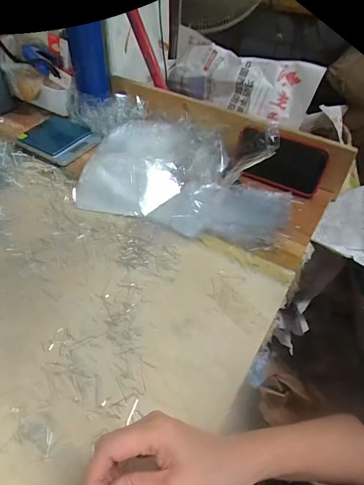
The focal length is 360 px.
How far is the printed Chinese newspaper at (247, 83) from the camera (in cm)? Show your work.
Edges: (175, 59), (312, 99)
Real size ≈ 27.1 cm
Apparent size = √((312 − 175)² + (99 − 59)²) = 143 px
Depth = focal length × real size ÷ apparent size = 360 × 27.1 ÷ 143 = 68.2 cm
